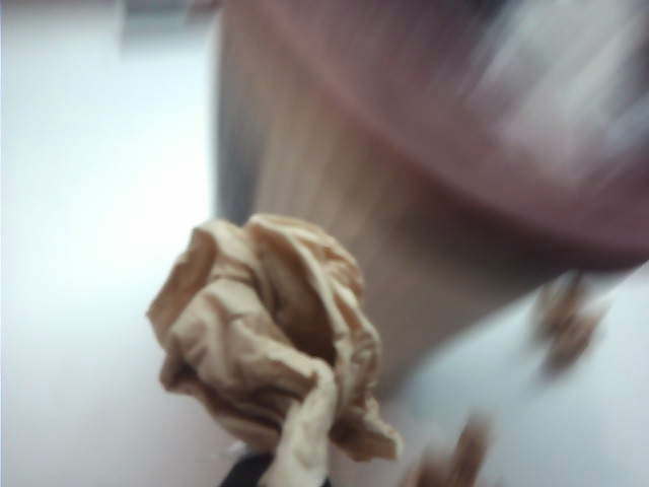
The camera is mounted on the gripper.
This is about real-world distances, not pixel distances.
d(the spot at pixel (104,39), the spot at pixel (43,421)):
32.9 cm.
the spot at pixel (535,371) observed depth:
39.9 cm.
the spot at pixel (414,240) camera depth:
14.3 cm.
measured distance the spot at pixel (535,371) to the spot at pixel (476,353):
5.7 cm.
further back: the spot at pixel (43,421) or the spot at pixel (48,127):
The spot at pixel (48,127).
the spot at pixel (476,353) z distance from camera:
39.1 cm.
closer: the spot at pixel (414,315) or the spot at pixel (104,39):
The spot at pixel (414,315).
